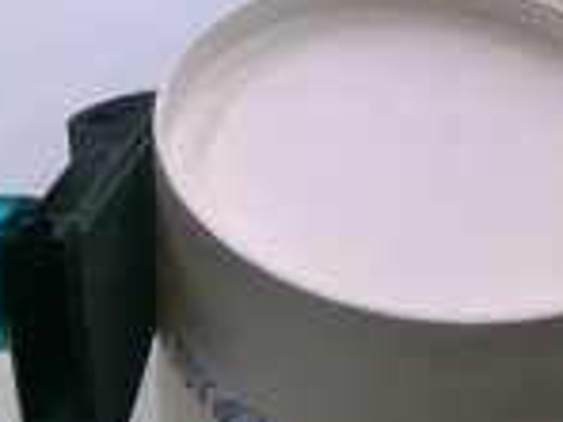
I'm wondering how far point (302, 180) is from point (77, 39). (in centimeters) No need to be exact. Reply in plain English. In the real scene, point (77, 39) and point (302, 180) are separated by 36 centimeters, point to point.
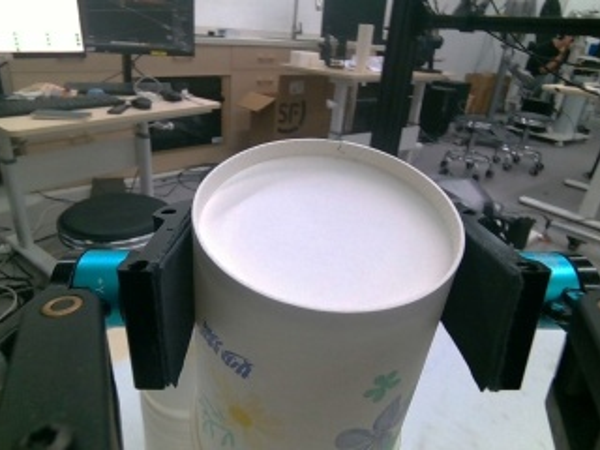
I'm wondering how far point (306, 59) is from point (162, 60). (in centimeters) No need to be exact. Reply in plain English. In the real scene, point (162, 60) and point (306, 59) are separated by 87 centimeters, point to point.
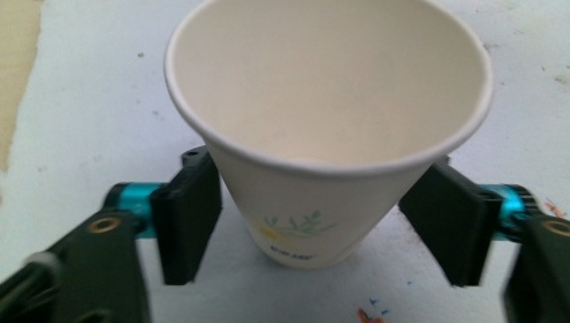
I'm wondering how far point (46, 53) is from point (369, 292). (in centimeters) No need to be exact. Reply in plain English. In the real scene, point (369, 292) and point (46, 53) are separated by 26 centimeters, point to point.
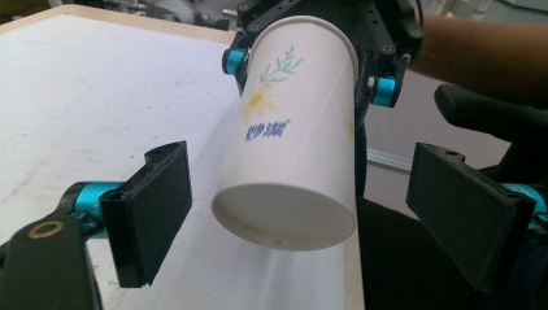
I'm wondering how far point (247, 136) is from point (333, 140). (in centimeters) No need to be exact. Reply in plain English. In the real scene, point (333, 140) and point (247, 136) are separated by 3 centimeters, point to point.
